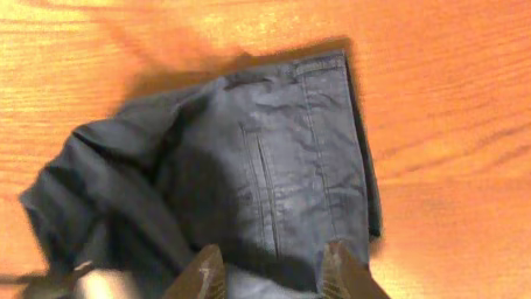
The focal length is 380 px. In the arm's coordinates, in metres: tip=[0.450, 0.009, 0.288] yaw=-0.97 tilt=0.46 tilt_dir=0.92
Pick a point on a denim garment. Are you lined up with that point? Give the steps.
Denim garment: at (274, 159)
Going straight down, the gripper lands at: (316, 168)
Offset right in the picture ≈ -0.043 m
Offset up in the picture ≈ 0.009 m
Picture right, in the arm's axes = (cos(yaw), sin(yaw)) = (cos(-0.97), sin(-0.97)) = (0.565, -0.825)
Picture up, in the arm's axes = (-sin(yaw), cos(yaw)) = (0.825, 0.565)
Move = offset right * picture right + offset up * picture up = -0.043 * (0.565, -0.825) + 0.009 * (0.825, 0.565) = (-0.017, 0.041) m
Target = tip + move = (0.450, 0.009) + (-0.017, 0.041) = (0.433, 0.050) m
Length of the move = sqrt((-0.017)^2 + 0.041^2) = 0.044 m
Lined up (within 0.02 m)? 0.044 >= 0.02, so no
